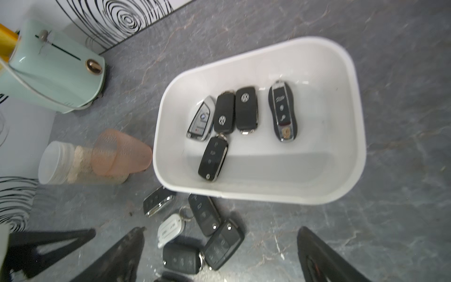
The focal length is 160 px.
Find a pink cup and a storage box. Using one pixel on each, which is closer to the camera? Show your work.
Pink cup: pixel (122, 154), depth ~ 26.0 cm
Storage box: pixel (354, 146), depth ~ 13.9 cm
Depths: 13.9 < 26.0
Answer: storage box
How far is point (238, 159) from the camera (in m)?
0.24
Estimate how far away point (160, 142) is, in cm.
24.5
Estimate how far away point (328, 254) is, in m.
0.07
